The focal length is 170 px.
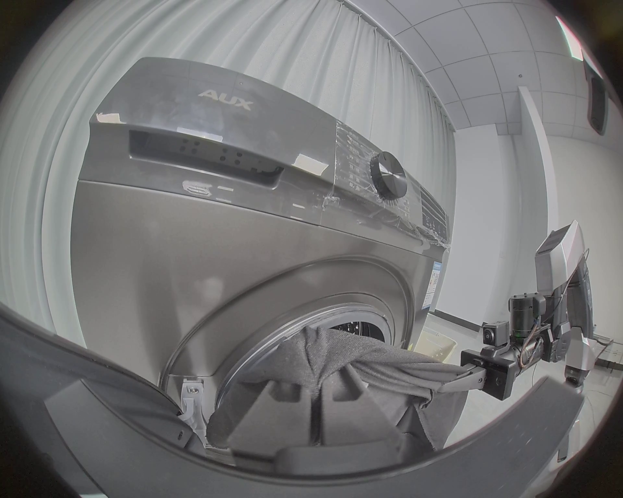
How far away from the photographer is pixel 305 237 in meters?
0.15

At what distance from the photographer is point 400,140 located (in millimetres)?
1045

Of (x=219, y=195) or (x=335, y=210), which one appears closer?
(x=219, y=195)

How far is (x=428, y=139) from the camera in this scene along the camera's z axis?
1298 mm

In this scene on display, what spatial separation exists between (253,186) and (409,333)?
1.344ft

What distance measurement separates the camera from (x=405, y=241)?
0.23 metres

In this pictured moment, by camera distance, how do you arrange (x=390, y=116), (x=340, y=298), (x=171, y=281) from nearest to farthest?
(x=171, y=281), (x=340, y=298), (x=390, y=116)

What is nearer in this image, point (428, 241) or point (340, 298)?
point (340, 298)

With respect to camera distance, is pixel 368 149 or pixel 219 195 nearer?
pixel 219 195

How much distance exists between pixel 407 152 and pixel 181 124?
1.49 metres

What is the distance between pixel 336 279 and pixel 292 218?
91 mm

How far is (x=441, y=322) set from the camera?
5.830 feet

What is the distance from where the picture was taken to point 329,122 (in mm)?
149

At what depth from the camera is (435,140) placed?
1.40 m

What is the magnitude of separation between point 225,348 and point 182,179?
0.15m

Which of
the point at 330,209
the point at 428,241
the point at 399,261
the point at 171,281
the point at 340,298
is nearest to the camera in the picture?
the point at 171,281

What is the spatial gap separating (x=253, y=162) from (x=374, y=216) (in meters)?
0.14

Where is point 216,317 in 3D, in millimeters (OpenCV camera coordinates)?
(-83, 61, 128)

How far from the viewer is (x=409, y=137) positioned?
1110 millimetres

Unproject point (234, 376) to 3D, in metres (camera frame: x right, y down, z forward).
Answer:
(-0.080, 0.133, 0.139)

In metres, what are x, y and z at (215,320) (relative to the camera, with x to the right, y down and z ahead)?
(-0.084, 0.063, 0.128)

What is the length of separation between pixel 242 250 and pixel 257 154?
0.240 feet

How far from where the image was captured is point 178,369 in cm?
11.3
